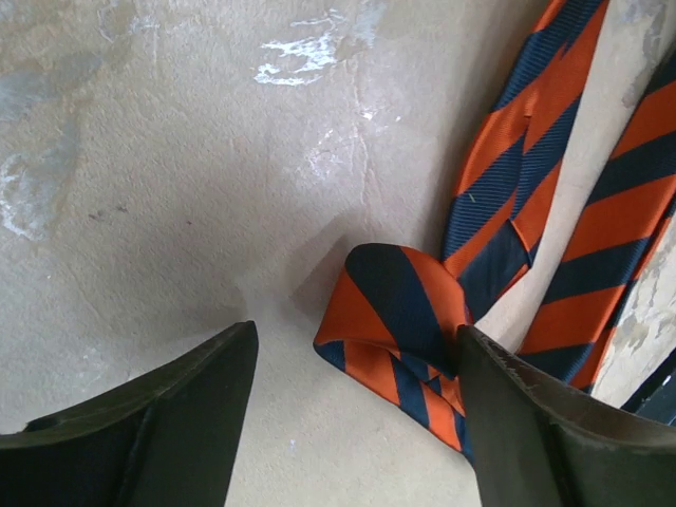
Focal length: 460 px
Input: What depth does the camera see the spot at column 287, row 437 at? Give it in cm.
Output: Close to 19.4 centimetres.
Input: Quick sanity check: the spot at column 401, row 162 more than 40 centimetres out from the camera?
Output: No
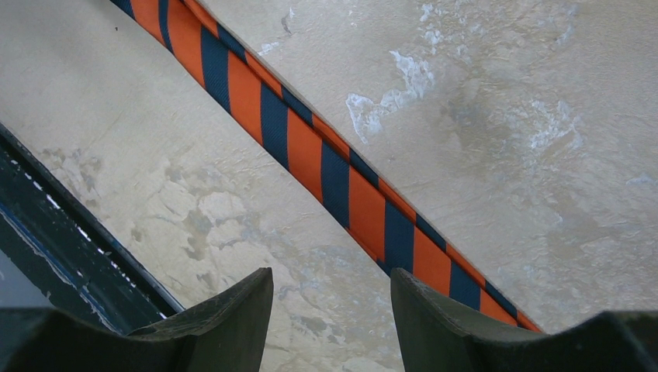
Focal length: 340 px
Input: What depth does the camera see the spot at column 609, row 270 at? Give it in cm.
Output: Close to 19.5 centimetres.
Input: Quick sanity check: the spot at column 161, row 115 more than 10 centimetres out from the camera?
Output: Yes
